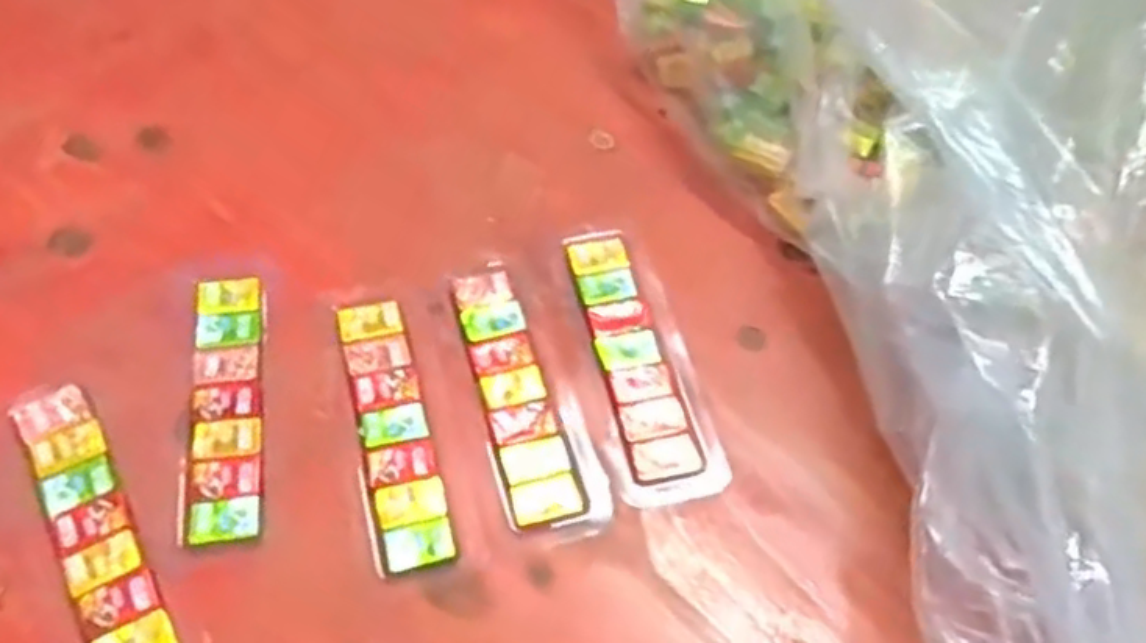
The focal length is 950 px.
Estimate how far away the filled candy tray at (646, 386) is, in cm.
40.9
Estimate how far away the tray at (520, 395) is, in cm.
39.7
